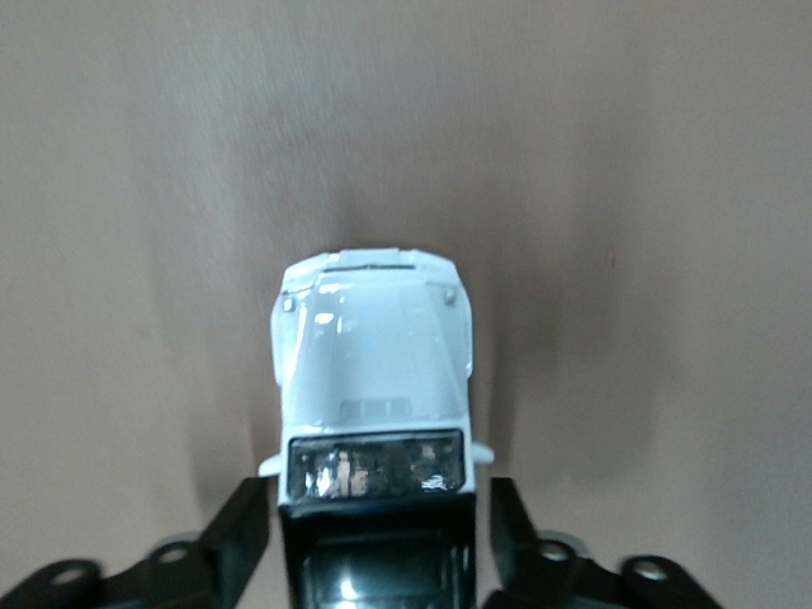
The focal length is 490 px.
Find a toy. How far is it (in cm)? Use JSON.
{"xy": [374, 368], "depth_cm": 12.5}
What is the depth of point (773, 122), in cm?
14.5
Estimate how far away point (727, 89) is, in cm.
14.2
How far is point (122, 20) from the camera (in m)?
0.129
